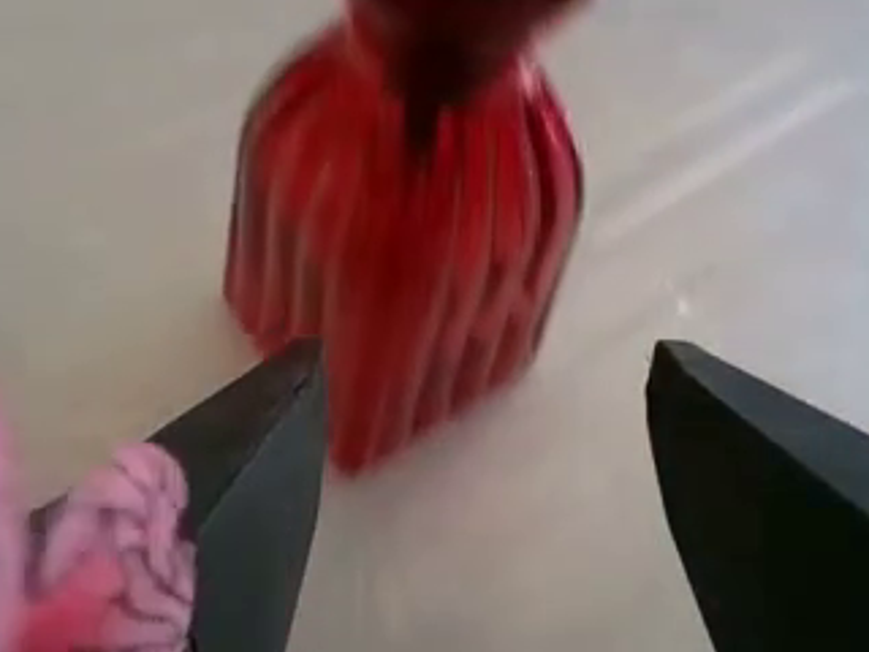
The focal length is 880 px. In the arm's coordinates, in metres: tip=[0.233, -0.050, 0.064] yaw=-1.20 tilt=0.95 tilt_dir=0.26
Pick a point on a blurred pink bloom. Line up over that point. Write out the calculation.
Blurred pink bloom: at (33, 582)
Going straight down, the gripper lands at: (375, 538)
Offset right in the image ~ -0.037 m
Offset up in the image ~ -0.034 m
Image right, in the arm's axes = (cos(yaw), sin(yaw)) = (cos(-1.20), sin(-1.20)) = (0.362, -0.932)
Image up, in the arm's axes = (-sin(yaw), cos(yaw)) = (0.932, 0.362)
Move = offset right * image right + offset up * image up = -0.037 * (0.362, -0.932) + (-0.034) * (0.932, 0.362) = (-0.045, 0.022) m
Goal = tip + move = (0.233, -0.050) + (-0.045, 0.022) = (0.188, -0.028) m
Length of the move = sqrt((-0.045)**2 + 0.022**2) = 0.050 m
Lined up before moving (within 0.02 m)? 0.050 >= 0.02, so no
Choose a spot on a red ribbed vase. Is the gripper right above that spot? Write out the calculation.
Red ribbed vase: at (414, 256)
Going straight down, the gripper lands at: (375, 538)
Offset right in the image ~ -0.002 m
Offset up in the image ~ 0.027 m
Image right, in the arm's axes = (cos(yaw), sin(yaw)) = (cos(-1.20), sin(-1.20)) = (0.362, -0.932)
Image up, in the arm's axes = (-sin(yaw), cos(yaw)) = (0.932, 0.362)
Move = offset right * image right + offset up * image up = -0.002 * (0.362, -0.932) + 0.027 * (0.932, 0.362) = (0.024, 0.012) m
Goal = tip + move = (0.233, -0.050) + (0.024, 0.012) = (0.257, -0.038) m
Length of the move = sqrt(0.024**2 + 0.012**2) = 0.027 m
Lined up (within 0.02 m)? 0.027 >= 0.02, so no
